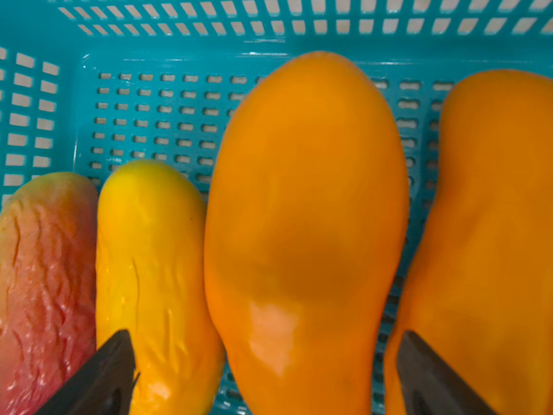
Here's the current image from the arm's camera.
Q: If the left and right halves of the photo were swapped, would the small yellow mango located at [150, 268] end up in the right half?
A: yes
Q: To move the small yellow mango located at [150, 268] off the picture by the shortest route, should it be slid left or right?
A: left
